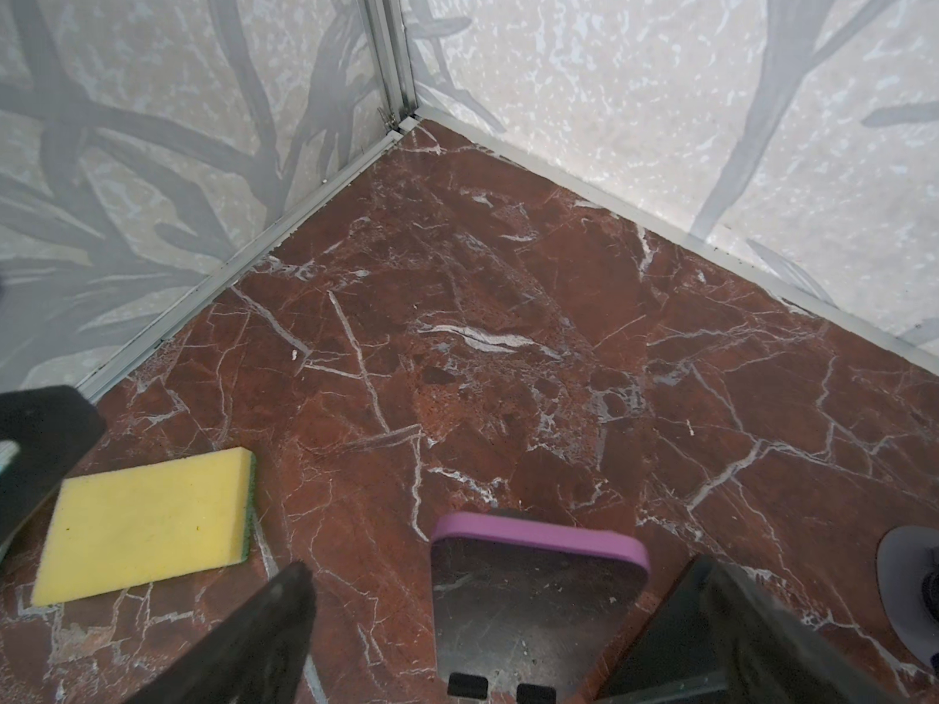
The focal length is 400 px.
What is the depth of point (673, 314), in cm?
35.3
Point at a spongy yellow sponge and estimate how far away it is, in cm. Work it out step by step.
Pixel: (158, 521)
Opposite edges: (129, 468), (153, 580)
Apparent span = sqrt((153 - 129)**2 + (580 - 468)**2) = 115 px
Actual span ~ 7.2 cm
Depth = focal length * actual span / apparent span = 400 * 7.2 / 115 = 25.0 cm
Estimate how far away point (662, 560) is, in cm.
26.8
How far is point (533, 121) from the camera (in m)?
0.43
